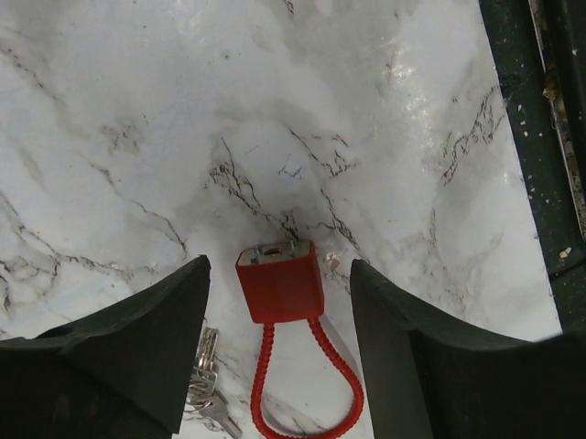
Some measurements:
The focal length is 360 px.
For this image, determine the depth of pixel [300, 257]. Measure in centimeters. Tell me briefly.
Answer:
Estimated at 15 centimetres.
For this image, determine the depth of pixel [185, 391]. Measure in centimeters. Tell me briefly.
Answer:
Estimated at 12 centimetres.
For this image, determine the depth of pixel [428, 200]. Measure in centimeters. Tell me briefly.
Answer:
Estimated at 16 centimetres.
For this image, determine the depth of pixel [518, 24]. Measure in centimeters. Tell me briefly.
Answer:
Estimated at 13 centimetres.
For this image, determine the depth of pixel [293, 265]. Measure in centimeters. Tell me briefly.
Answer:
Estimated at 15 centimetres.
